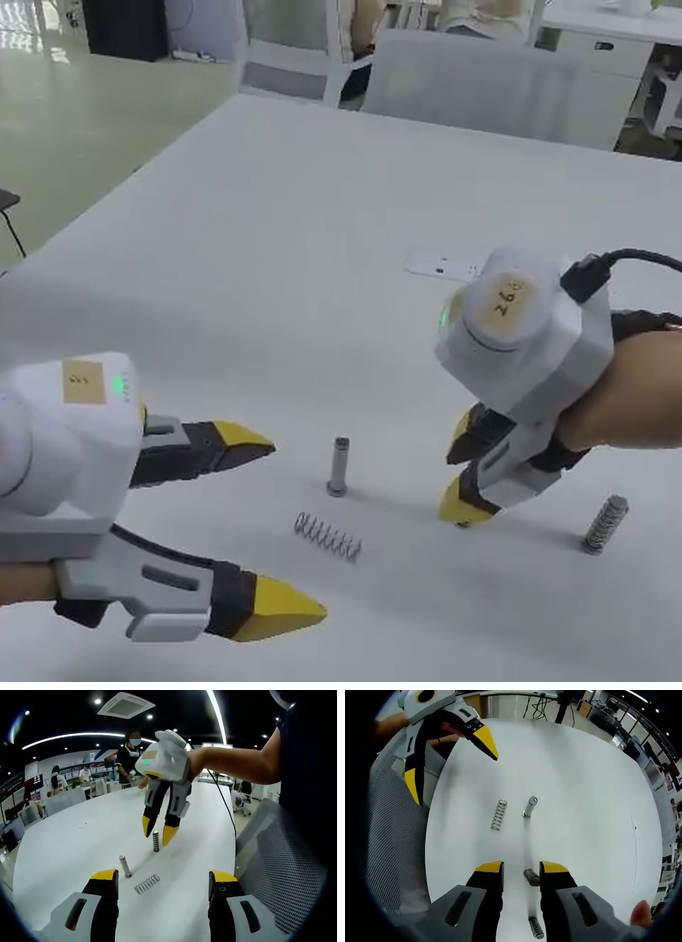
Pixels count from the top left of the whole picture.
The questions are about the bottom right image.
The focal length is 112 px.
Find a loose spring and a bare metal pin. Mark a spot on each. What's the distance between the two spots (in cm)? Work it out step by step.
Loose spring: pixel (498, 815), depth: about 19.1 cm
Bare metal pin: pixel (529, 807), depth: about 15.1 cm
Difference across the image: about 5.2 cm
Depth difference = 19.1 - 15.1 = 4.0 cm
Total distance = sqrt(difference across the image^2 + depth difference^2) = sqrt(5.2^2 + 4.0^2) = 6.6 cm
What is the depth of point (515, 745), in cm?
26.1
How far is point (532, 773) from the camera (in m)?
0.230
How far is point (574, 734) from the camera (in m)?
0.336
